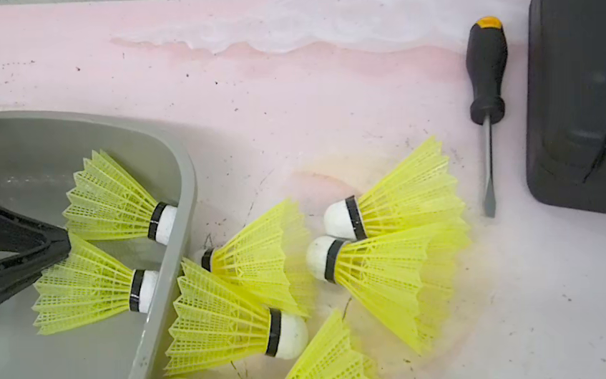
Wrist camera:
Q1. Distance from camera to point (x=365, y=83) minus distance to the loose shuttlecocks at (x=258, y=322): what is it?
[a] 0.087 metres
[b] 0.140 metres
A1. [b]

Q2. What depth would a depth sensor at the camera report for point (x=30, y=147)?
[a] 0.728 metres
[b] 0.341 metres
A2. [b]

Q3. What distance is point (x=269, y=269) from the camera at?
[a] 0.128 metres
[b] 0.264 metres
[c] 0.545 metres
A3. [b]

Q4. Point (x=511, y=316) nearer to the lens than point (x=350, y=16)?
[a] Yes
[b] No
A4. [a]

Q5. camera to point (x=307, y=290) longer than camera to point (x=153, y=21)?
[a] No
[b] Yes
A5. [a]

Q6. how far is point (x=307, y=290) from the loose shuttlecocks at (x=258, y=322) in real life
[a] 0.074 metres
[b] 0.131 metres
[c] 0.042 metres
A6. [c]

